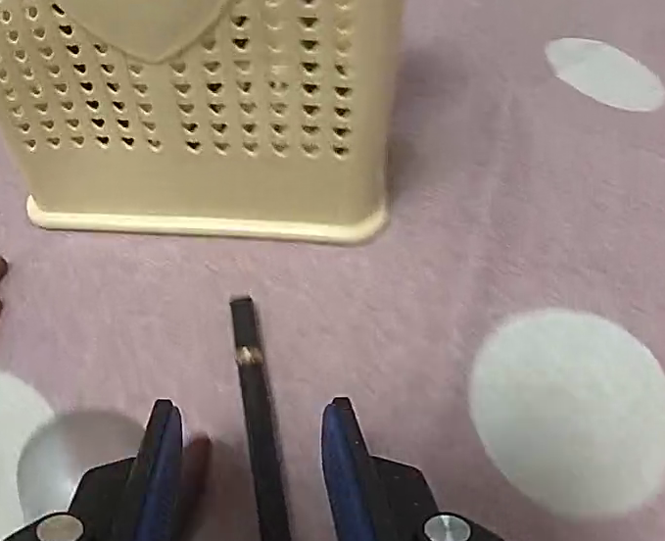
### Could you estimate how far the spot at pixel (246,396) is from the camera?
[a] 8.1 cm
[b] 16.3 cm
b

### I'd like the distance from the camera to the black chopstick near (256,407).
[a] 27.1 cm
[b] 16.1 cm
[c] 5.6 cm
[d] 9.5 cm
b

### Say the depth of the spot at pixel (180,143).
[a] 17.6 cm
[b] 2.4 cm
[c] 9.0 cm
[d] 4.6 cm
a

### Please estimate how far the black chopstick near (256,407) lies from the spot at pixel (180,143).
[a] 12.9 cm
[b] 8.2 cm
b

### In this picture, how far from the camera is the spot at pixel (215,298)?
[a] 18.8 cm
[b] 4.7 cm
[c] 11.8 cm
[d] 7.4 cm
a

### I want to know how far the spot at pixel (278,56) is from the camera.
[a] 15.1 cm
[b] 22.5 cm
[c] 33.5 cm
a

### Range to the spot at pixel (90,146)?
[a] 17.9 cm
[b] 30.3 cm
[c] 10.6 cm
a

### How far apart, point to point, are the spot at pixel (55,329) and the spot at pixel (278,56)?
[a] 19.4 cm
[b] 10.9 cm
b

